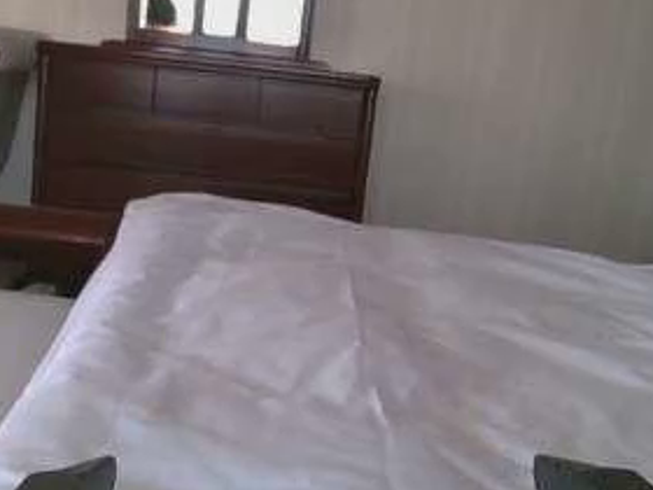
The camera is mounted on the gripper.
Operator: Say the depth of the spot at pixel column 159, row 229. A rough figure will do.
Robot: approx. 58 in
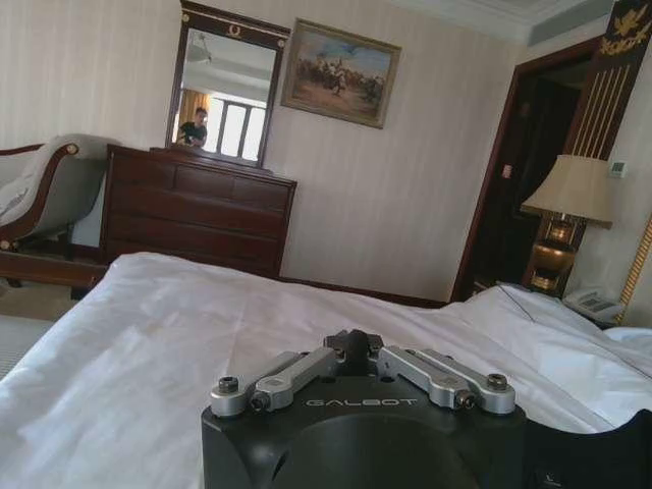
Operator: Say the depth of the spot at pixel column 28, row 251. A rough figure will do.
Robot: approx. 101 in
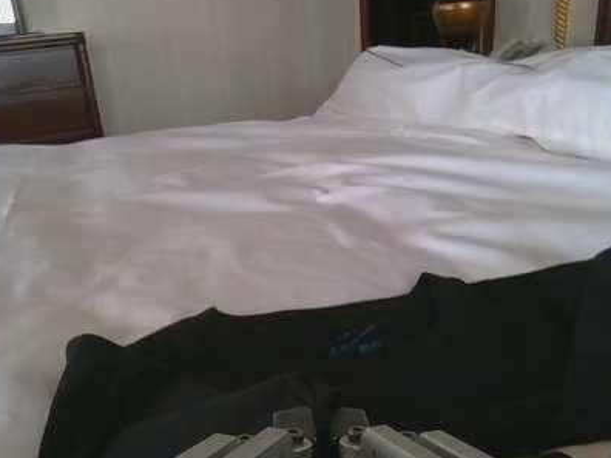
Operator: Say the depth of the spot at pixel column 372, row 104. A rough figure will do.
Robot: approx. 54 in
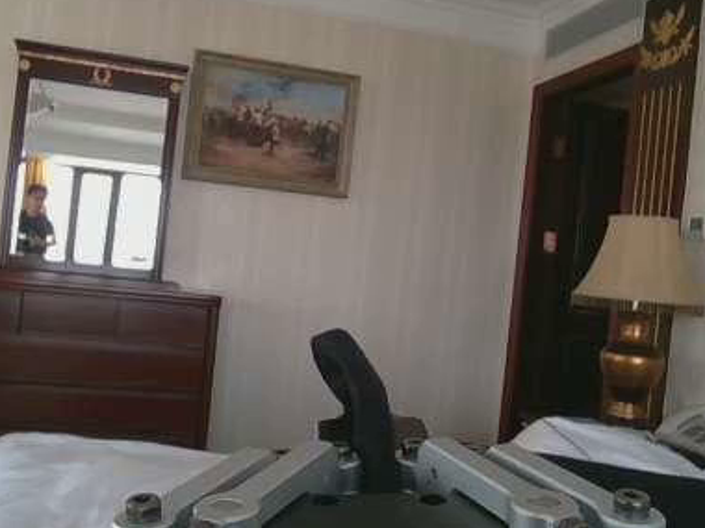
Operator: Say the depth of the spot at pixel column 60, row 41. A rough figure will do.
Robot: approx. 126 in
